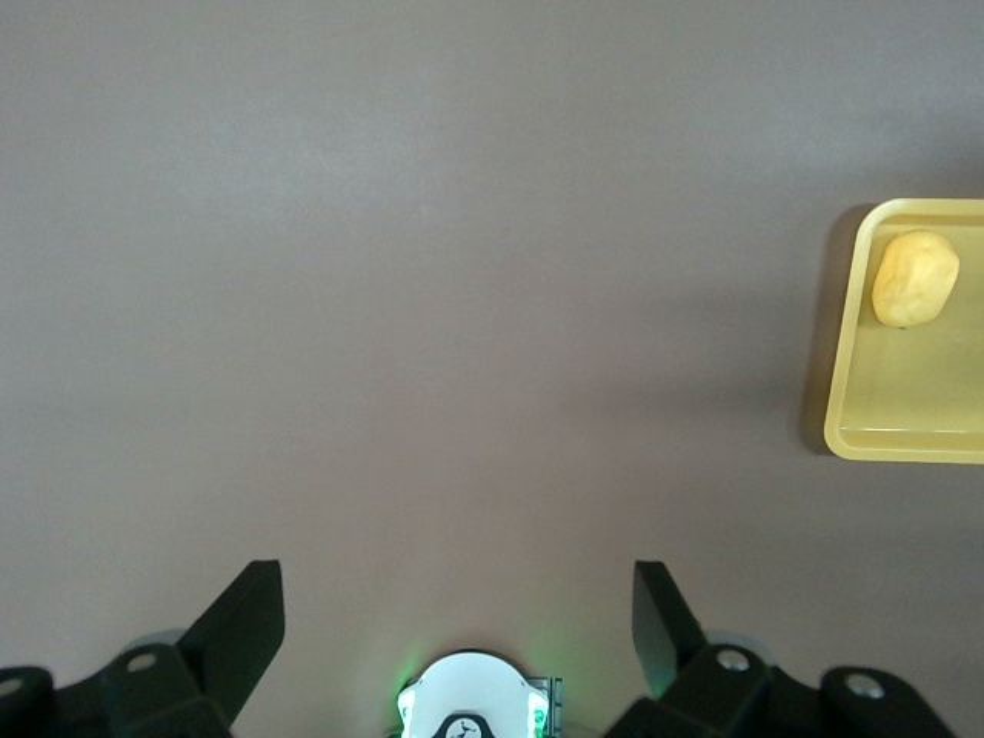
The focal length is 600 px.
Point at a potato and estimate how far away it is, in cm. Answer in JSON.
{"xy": [915, 277], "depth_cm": 54.5}
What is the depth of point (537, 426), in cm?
64.5
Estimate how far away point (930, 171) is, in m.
0.559
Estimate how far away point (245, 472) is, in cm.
68.1
